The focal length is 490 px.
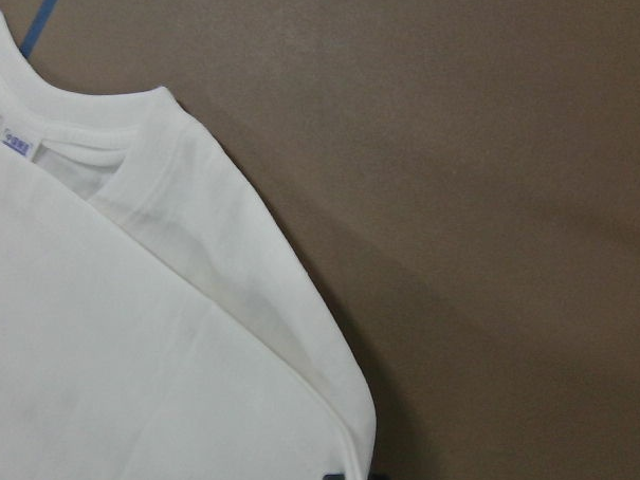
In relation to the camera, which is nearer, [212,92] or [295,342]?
[295,342]

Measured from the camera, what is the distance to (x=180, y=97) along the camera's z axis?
23.4 centimetres

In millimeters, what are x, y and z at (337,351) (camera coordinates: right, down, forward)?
(6, 40, 175)

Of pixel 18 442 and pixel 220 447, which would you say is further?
pixel 18 442

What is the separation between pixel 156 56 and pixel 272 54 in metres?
0.065

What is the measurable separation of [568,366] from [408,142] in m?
0.098

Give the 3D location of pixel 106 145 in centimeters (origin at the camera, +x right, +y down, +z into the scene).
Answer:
(-10.6, -4.7, 24.2)

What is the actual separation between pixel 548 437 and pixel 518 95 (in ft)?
0.394

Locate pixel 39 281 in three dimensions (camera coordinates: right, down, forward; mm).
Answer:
(-146, 22, 253)

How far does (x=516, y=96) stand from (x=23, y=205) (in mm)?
247

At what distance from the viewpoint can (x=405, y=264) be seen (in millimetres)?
188

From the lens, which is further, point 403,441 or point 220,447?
point 220,447

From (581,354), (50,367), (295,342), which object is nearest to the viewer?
(581,354)

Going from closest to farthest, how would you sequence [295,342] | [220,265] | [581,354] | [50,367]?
[581,354], [295,342], [220,265], [50,367]

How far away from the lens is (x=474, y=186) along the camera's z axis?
18.2cm

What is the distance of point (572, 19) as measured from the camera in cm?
17.5

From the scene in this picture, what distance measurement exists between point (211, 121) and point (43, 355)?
14.7cm

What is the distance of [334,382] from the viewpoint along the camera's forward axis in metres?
0.174

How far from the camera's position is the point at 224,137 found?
22.3cm

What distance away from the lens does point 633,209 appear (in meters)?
0.162

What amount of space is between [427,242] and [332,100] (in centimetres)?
7.2

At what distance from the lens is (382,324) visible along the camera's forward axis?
0.622ft

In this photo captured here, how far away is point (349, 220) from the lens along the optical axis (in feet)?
0.650
